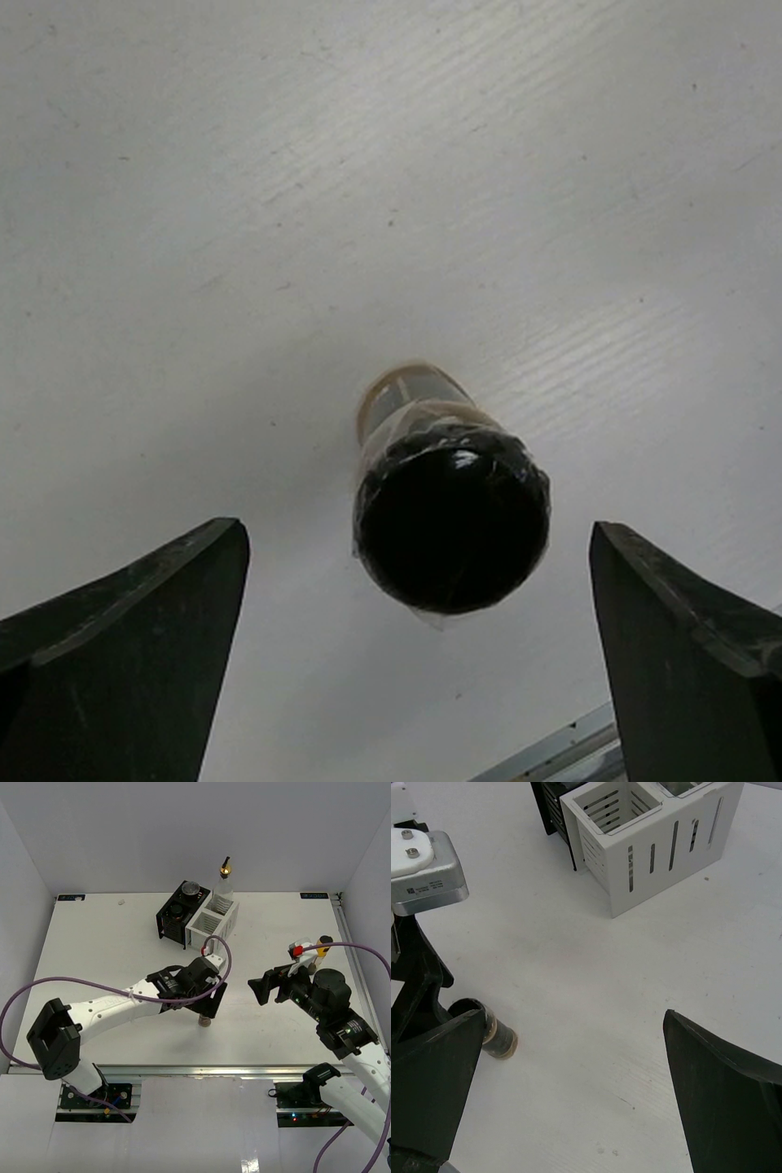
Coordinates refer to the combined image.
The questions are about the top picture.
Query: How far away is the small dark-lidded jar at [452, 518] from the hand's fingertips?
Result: 0.9 cm.
